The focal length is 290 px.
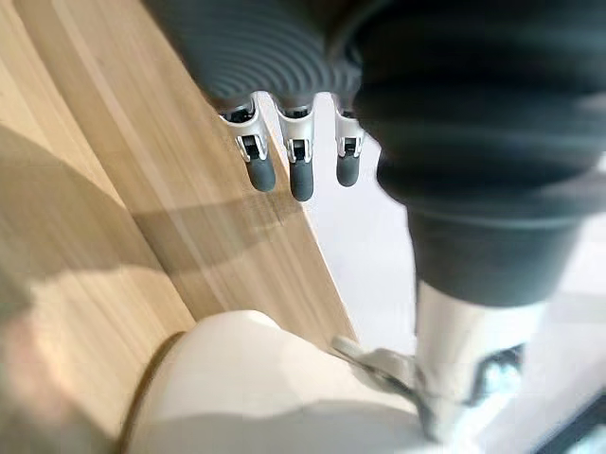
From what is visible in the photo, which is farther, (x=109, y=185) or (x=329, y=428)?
(x=109, y=185)

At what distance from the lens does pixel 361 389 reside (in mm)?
74

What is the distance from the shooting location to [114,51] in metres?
0.102

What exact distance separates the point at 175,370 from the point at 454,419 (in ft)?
0.228

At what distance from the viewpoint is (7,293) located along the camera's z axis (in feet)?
0.212

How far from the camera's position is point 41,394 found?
0.063 m

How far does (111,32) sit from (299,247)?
103 millimetres

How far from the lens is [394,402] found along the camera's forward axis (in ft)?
0.234

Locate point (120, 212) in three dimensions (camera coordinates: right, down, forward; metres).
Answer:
(-0.068, -0.008, 0.102)

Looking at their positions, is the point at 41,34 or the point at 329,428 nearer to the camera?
the point at 329,428

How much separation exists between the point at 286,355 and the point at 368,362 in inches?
0.97

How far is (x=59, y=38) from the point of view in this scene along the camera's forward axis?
9.8cm

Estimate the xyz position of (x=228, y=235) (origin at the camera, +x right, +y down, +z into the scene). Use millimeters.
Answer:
(-28, 0, 97)

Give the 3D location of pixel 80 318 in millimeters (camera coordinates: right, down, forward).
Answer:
(-63, 23, 77)

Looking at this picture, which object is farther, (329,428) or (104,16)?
(104,16)

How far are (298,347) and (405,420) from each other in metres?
0.038

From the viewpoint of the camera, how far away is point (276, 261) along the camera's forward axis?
0.106 m

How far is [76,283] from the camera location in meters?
0.080

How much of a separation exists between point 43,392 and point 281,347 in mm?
58

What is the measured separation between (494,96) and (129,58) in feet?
0.395

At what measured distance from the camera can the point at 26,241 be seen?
0.072 m
